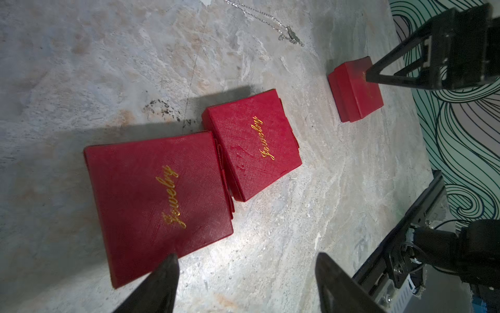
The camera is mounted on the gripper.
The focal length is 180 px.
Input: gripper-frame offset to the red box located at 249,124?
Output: Right 0.2 cm, up 3.9 cm, forward 10.6 cm
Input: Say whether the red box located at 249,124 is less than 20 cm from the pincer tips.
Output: Yes
